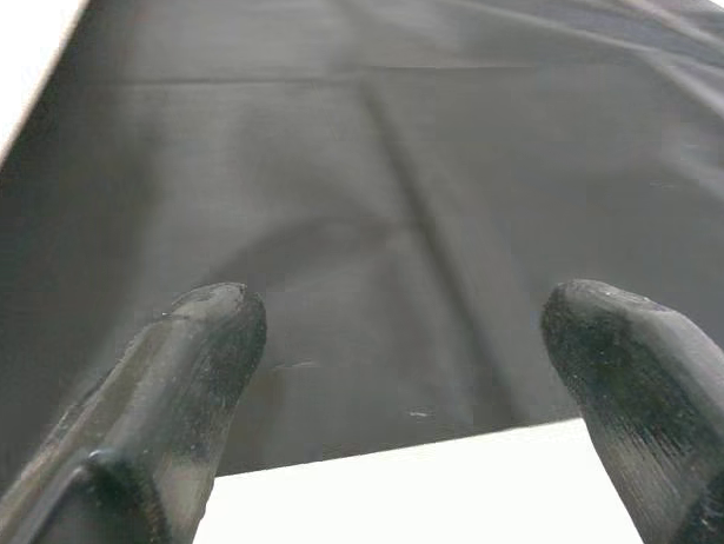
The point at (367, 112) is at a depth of 28.1 cm.
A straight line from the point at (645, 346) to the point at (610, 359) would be 0.9 cm long.
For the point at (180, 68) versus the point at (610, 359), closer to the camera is the point at (610, 359).
